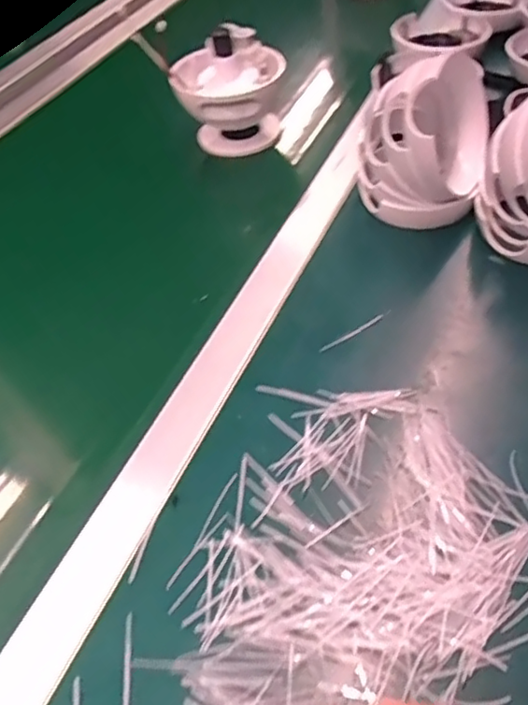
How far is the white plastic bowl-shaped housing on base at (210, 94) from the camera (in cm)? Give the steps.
Opposite edges: (148, 56), (284, 56)
Actual size ~ 14.9 cm
Size in the image = 284 - 148 = 136 px
Focal length ~ 620 px
Distance from the camera = focal length * actual size / size in the image = 620 * 14.9 / 136 = 67.9 cm
